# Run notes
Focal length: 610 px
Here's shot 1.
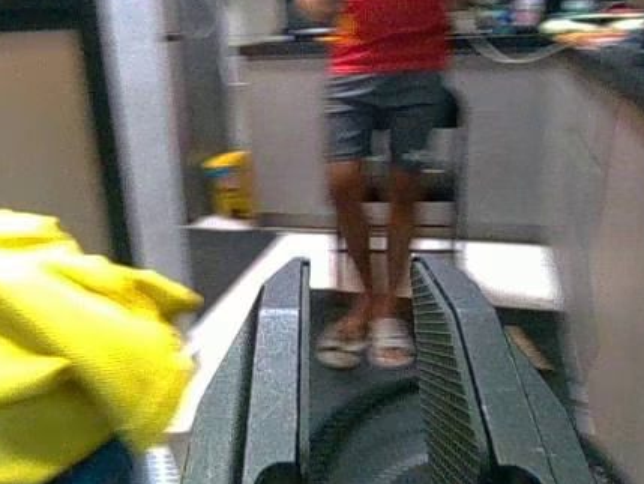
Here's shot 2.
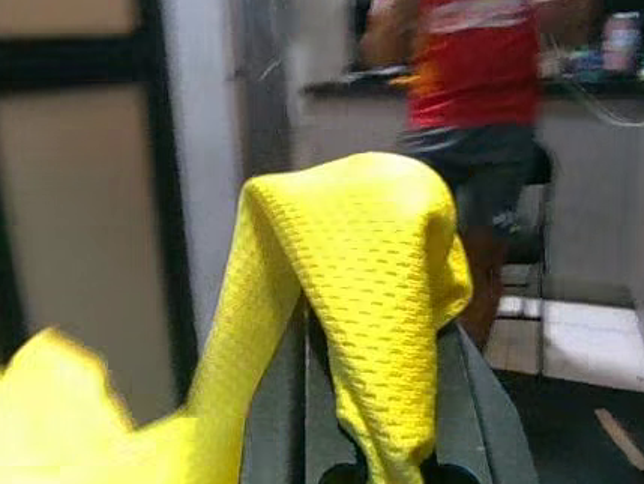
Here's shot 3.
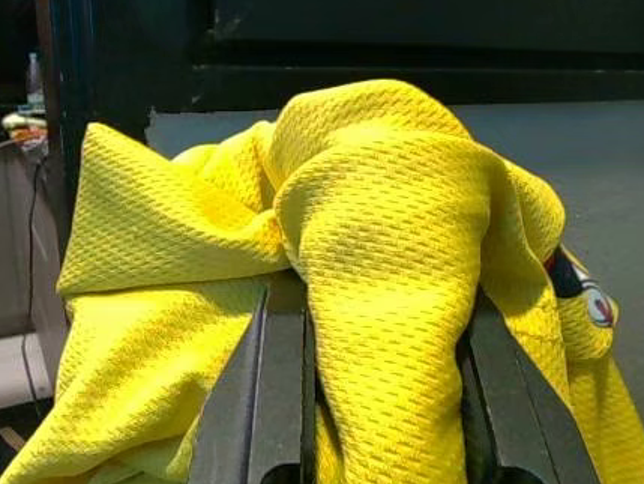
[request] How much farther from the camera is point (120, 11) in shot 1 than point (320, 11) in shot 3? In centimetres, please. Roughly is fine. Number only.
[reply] 83
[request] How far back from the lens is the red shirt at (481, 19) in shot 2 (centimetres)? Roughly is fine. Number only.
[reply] 137
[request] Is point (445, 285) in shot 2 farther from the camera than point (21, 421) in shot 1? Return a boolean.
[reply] False
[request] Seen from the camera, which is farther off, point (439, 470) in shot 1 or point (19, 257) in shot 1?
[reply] point (19, 257) in shot 1
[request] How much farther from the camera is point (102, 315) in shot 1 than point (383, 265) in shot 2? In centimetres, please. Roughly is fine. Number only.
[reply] 23
